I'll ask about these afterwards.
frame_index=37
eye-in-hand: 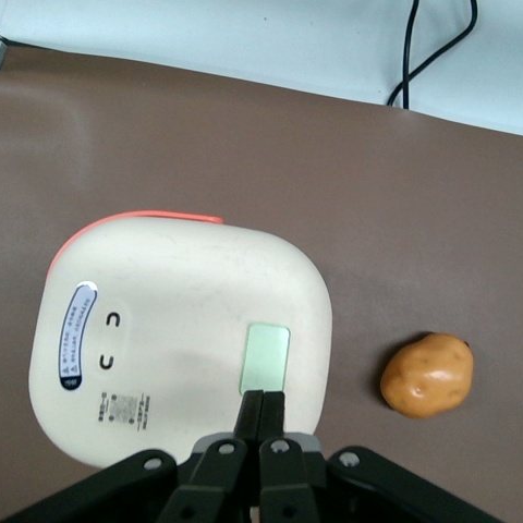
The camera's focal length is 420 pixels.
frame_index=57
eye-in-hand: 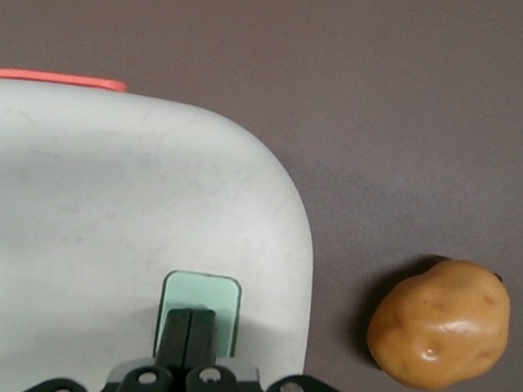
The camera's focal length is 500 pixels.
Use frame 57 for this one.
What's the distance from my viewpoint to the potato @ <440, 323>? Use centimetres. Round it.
29 cm
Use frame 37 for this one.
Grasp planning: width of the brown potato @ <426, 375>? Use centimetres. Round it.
9 cm
